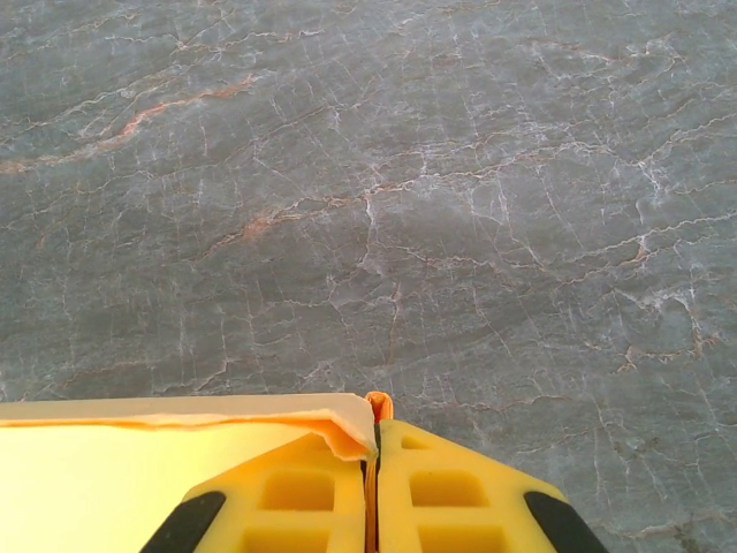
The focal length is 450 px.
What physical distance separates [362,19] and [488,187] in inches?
5.82

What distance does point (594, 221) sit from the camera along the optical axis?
0.743 feet

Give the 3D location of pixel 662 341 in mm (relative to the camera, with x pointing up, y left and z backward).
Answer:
(-31, -131, -203)

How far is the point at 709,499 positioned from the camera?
0.179 metres

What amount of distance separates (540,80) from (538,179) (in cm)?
6.8

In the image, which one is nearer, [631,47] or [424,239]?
[424,239]

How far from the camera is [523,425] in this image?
0.640 ft

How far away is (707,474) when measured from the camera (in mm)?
182

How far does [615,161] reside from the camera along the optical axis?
0.780 ft

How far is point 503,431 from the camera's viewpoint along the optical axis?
19.5 cm

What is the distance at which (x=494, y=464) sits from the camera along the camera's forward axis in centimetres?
7.1

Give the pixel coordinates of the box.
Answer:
(138, 455)

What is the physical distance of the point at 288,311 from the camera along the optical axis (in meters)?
0.223

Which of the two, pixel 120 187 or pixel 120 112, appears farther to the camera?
pixel 120 112

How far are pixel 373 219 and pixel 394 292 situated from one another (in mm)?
42

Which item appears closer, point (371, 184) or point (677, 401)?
point (677, 401)

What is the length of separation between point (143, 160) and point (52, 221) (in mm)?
61

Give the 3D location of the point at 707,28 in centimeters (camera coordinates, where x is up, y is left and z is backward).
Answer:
(14.5, -19.8, -26.5)
